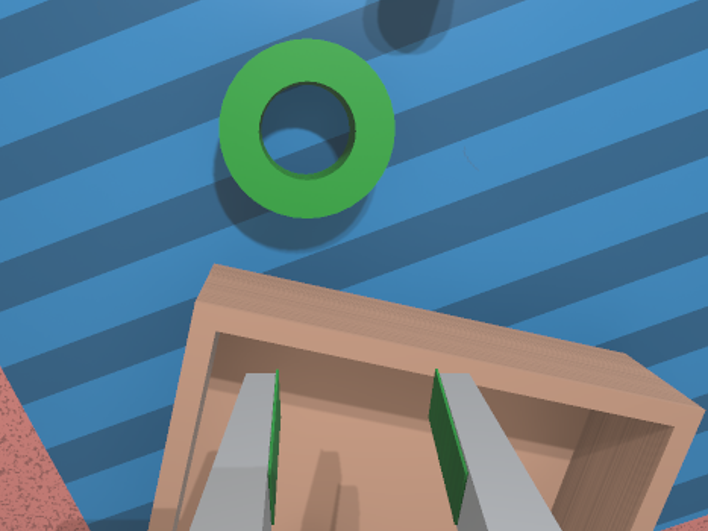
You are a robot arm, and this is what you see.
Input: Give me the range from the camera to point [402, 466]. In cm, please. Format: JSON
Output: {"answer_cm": 23.0}
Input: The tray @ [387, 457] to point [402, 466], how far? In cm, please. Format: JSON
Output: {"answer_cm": 0.8}
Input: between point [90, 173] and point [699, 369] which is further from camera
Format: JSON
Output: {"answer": "point [699, 369]"}
